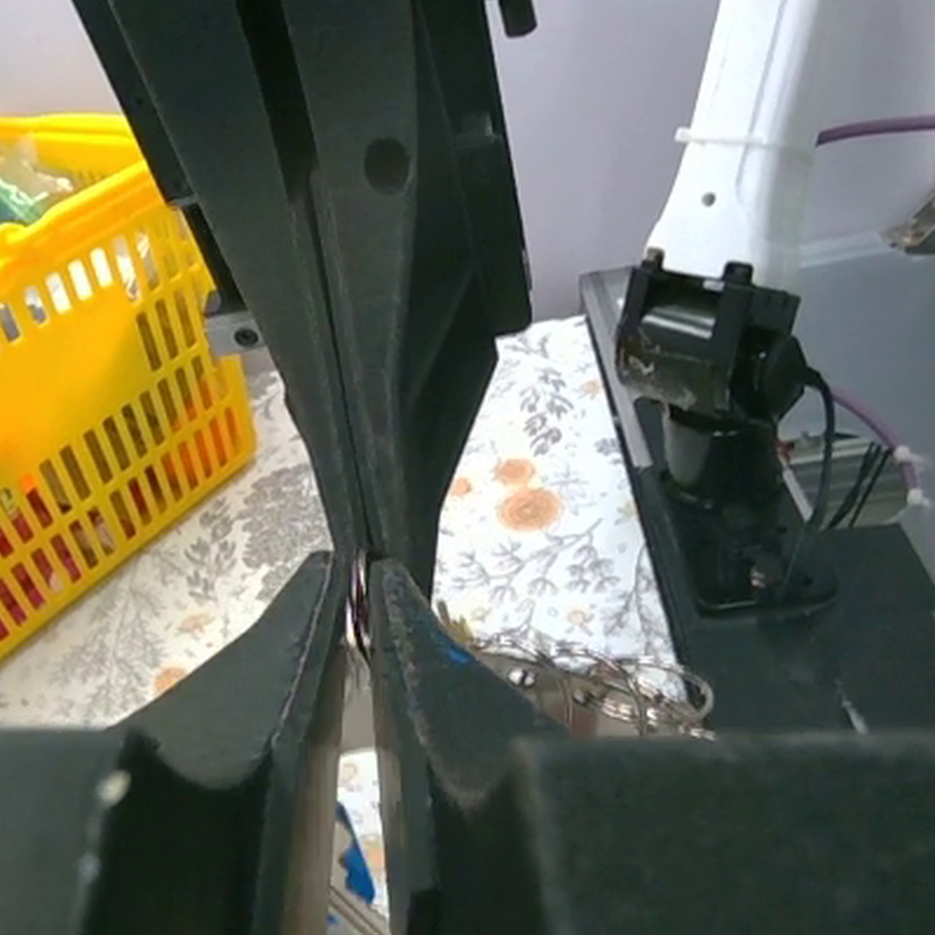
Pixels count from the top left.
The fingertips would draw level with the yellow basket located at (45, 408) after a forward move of 28.3 cm.
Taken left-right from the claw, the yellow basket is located 18.6 cm left.
